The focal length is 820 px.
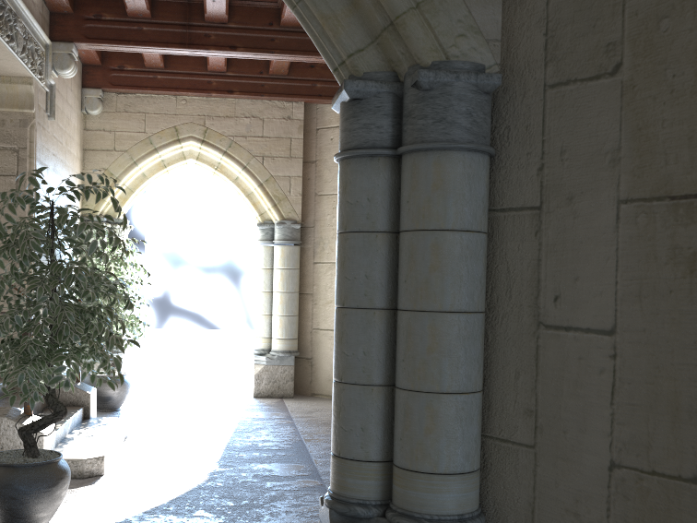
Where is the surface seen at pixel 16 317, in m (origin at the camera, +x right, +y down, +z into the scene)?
(-1.41, 0.24, 3.40)

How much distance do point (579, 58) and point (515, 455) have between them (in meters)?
1.12

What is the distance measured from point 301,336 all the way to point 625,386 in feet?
20.9

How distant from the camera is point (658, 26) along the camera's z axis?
209cm

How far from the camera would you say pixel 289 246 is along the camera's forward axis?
809 centimetres

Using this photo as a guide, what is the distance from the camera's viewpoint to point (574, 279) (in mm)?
2243

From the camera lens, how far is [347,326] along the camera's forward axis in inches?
98.5

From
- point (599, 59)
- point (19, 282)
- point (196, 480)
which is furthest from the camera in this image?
point (196, 480)

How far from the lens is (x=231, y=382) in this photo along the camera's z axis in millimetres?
9217

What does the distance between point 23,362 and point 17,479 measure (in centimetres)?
50

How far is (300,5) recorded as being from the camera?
8.28 feet

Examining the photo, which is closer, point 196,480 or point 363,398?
point 363,398

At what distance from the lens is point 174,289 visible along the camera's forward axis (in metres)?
9.76

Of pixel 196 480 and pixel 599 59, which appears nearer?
pixel 599 59

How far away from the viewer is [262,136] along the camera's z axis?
8.10 m

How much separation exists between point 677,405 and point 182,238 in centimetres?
831

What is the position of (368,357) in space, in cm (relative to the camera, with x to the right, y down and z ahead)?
(6, 29, 246)

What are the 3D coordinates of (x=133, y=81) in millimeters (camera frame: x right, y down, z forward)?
(-2049, -1706, 7799)

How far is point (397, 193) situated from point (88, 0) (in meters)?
4.72

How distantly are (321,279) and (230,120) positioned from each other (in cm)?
180

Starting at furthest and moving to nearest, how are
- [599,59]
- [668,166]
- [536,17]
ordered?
1. [536,17]
2. [599,59]
3. [668,166]

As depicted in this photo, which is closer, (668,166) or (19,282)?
(668,166)

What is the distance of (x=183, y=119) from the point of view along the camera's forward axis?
799cm
